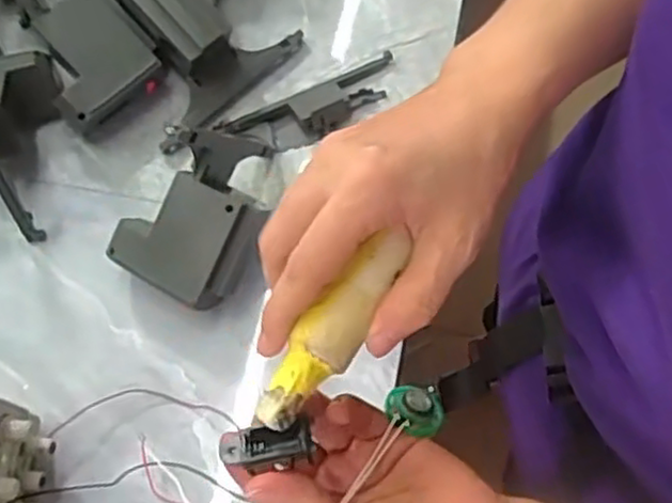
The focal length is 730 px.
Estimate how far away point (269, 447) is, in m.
0.274
